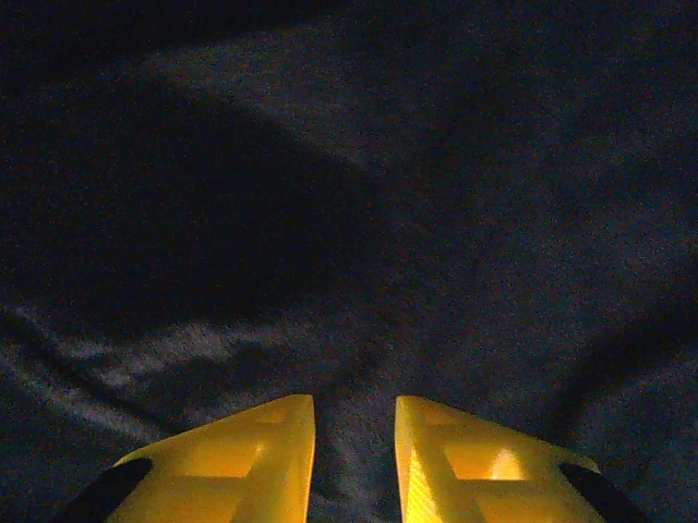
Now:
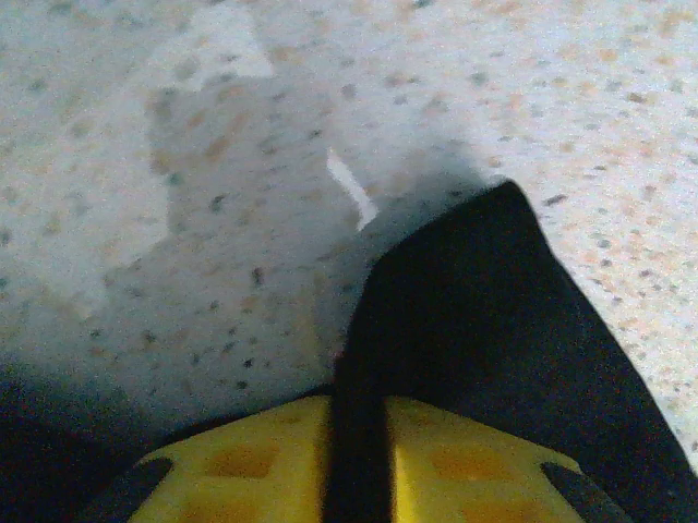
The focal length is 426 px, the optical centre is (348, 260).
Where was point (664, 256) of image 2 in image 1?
out of view
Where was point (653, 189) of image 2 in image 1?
out of view
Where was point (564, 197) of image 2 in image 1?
out of view
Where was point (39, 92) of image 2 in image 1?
out of view
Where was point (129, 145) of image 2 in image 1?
out of view
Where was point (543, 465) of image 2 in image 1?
on the gripper
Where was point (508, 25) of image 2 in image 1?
out of view
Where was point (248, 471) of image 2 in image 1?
on the gripper
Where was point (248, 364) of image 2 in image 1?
out of view
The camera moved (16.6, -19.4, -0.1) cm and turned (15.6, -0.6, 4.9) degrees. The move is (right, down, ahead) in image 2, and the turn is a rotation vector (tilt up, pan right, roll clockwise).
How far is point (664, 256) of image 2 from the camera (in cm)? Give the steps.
In image 1: out of view, so can't triangulate
Depth ≈ 10.2 cm
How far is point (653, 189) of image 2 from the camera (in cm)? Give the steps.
In image 1: out of view, so can't triangulate
Depth ≈ 9.6 cm
